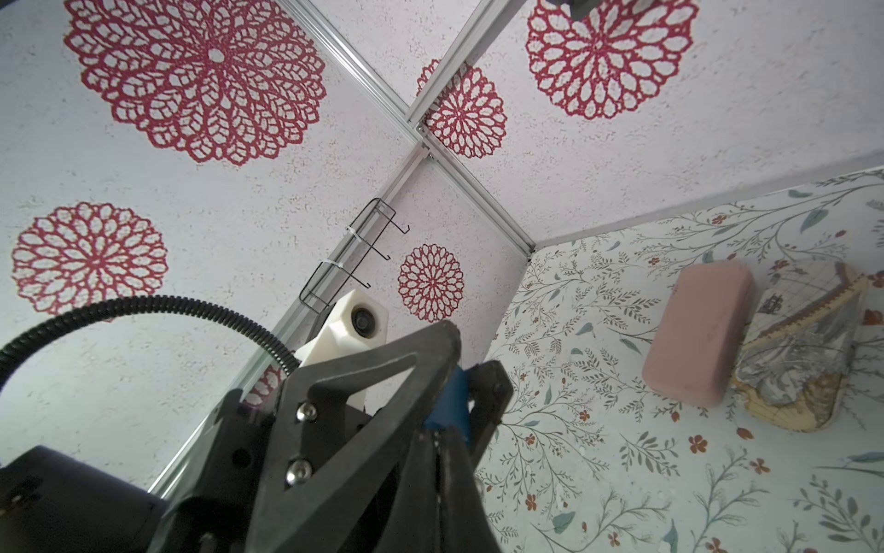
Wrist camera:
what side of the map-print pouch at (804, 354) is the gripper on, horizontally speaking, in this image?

left

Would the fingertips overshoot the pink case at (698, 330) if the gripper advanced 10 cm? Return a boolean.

false

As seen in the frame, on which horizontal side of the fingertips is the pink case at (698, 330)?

right

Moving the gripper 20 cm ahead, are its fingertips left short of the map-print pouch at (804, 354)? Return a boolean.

false

